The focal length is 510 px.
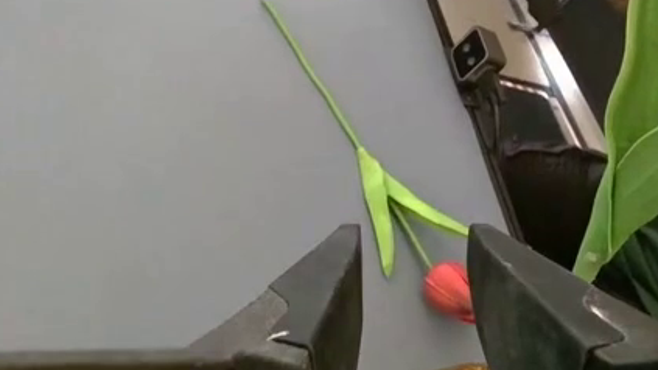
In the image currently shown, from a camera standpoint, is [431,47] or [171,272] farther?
[431,47]

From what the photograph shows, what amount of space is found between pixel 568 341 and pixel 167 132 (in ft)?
1.042

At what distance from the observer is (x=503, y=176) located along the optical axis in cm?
49.2

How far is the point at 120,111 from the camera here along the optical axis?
13.22 inches

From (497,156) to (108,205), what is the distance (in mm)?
345

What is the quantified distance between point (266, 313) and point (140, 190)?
0.265m

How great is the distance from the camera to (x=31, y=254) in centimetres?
27.1

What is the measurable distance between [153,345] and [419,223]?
0.684 ft

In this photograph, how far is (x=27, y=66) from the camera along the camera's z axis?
324 millimetres

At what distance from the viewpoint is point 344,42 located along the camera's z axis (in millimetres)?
473

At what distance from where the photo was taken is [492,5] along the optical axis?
260.0 centimetres

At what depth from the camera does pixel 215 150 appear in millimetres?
350

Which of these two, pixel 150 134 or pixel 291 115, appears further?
pixel 291 115

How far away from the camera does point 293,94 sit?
41.1 centimetres

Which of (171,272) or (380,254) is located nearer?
(171,272)

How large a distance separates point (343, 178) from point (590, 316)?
1.065 ft

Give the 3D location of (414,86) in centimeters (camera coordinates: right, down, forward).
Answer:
(8.4, -9.7, 48.6)

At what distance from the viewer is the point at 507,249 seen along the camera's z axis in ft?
0.288

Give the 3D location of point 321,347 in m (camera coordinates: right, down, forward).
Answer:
(-0.001, 0.021, 0.067)

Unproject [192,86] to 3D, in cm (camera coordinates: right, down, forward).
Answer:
(-9.8, -7.2, 37.0)

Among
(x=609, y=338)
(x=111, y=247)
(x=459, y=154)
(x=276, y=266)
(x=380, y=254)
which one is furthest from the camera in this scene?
(x=459, y=154)

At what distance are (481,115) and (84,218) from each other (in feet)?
1.209

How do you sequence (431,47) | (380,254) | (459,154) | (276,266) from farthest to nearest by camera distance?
(431,47) > (459,154) > (380,254) > (276,266)
